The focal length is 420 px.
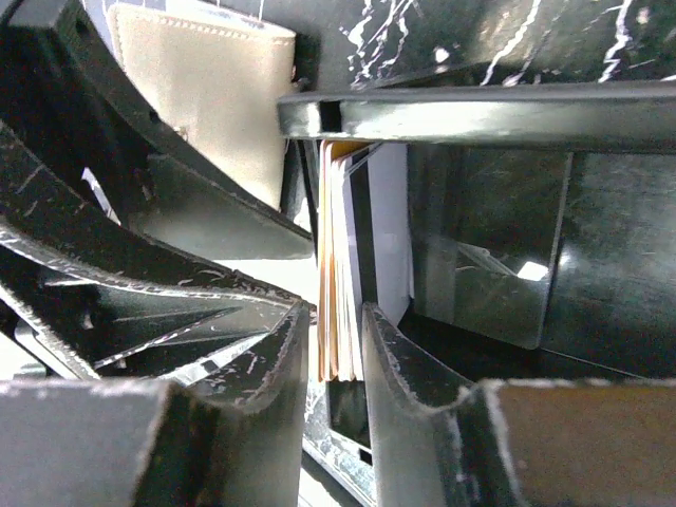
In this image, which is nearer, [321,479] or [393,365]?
[393,365]

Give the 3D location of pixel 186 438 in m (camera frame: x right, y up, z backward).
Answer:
(-0.016, -0.018, -0.042)

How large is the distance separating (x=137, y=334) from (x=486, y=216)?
133 millimetres

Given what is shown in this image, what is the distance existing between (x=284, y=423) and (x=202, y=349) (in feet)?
0.270

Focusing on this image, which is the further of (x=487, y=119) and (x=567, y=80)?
(x=567, y=80)

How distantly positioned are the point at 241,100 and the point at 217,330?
0.333 feet

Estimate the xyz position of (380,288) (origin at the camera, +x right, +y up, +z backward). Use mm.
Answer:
(15, -12, -166)

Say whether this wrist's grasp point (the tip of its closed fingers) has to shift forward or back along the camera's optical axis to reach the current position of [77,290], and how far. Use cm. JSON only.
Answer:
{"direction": "back", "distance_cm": 2.9}

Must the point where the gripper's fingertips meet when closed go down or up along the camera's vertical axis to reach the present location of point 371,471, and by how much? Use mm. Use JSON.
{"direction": "down", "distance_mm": 133}

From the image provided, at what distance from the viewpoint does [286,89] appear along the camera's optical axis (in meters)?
0.183

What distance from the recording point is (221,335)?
0.159 metres

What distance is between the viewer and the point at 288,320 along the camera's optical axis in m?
0.121

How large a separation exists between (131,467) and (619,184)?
0.150m

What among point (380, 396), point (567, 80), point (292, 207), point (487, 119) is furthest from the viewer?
point (292, 207)

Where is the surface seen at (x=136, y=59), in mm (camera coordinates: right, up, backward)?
(-88, 85, -176)

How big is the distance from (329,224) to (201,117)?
9.9cm

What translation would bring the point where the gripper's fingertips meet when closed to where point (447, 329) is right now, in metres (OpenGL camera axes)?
(0.050, -0.013, -0.039)

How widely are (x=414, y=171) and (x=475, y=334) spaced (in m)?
0.077

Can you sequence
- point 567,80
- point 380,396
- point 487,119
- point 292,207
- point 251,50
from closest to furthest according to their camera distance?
1. point 487,119
2. point 380,396
3. point 567,80
4. point 251,50
5. point 292,207

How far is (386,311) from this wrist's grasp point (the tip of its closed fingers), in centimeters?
3.2

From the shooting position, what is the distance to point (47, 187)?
92mm

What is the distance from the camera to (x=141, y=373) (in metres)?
0.150

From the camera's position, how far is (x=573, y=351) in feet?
0.533

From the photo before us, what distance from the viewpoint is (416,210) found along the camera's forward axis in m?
0.177

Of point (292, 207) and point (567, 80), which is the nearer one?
point (567, 80)

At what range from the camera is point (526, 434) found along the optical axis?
0.104 ft

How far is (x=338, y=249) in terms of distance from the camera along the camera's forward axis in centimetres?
13.7
